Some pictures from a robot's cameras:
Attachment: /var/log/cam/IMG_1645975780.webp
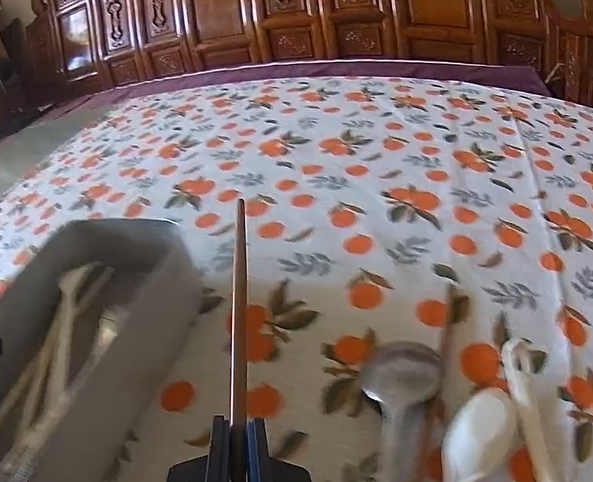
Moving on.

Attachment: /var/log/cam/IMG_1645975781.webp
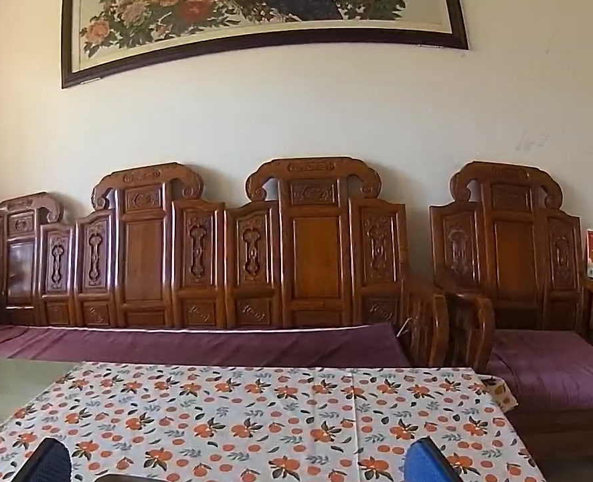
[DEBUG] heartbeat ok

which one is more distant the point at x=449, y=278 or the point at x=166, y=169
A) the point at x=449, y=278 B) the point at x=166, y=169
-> B
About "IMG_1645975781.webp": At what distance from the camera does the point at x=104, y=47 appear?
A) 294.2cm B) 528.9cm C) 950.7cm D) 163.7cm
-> D
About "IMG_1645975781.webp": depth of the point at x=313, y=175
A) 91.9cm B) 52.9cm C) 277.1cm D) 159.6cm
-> D
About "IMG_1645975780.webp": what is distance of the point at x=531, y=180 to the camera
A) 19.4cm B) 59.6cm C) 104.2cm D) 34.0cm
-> D
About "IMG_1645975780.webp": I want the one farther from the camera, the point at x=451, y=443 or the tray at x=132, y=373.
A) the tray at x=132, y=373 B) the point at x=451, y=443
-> A
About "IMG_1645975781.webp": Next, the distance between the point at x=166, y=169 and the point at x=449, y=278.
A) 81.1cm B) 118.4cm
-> B
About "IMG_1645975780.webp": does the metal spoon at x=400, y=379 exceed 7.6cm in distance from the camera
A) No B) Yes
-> B
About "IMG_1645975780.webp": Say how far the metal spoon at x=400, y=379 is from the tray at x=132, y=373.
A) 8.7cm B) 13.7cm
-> B
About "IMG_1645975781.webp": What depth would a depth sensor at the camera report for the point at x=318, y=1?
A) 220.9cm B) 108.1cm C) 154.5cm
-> C
